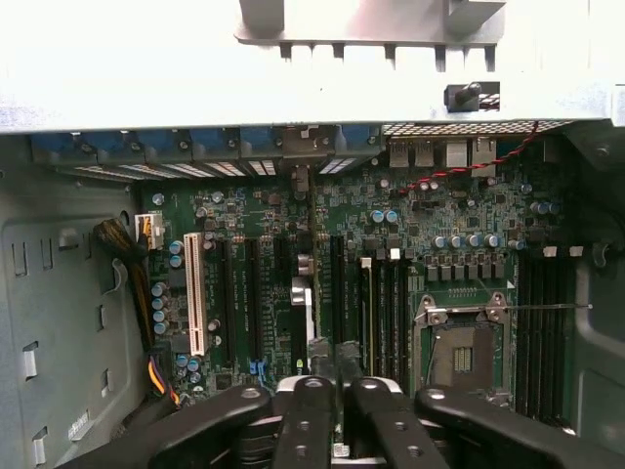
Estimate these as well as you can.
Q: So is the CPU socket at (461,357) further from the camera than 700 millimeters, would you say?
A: no
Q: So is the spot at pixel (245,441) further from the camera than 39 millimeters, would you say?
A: yes
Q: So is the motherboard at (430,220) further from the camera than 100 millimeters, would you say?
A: yes
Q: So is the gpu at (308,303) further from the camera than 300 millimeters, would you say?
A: no
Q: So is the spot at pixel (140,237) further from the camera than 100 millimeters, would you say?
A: yes
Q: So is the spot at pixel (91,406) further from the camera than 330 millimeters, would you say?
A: no
